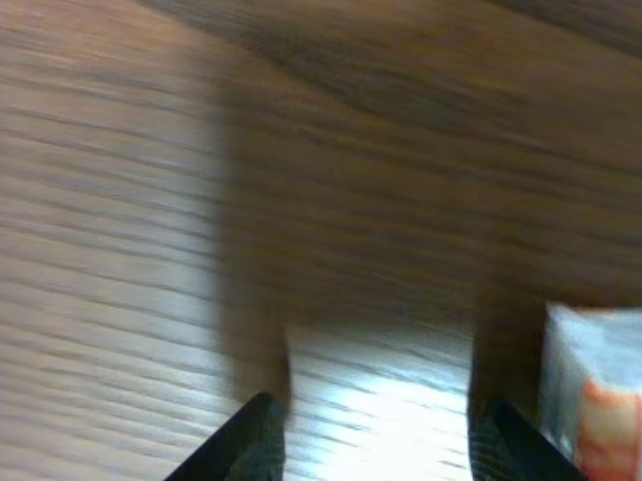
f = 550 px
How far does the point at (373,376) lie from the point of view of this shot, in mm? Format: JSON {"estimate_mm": 96}
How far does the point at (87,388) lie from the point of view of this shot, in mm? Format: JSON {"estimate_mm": 106}
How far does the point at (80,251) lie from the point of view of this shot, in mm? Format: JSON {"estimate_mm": 98}
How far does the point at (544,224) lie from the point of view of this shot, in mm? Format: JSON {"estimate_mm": 84}
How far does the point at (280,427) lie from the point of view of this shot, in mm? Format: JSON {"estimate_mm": 102}
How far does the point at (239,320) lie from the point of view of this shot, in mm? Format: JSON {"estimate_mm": 97}
